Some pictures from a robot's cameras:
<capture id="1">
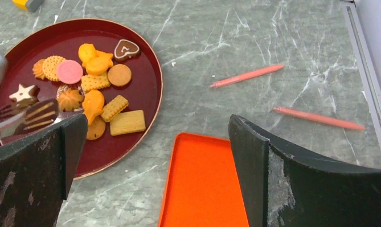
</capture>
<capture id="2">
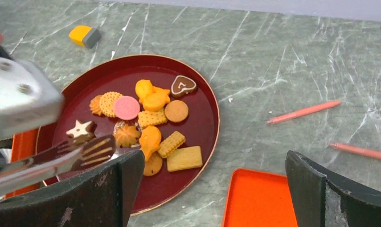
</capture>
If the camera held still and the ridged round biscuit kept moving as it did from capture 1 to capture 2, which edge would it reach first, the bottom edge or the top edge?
the bottom edge
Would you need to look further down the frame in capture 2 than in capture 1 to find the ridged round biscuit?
yes
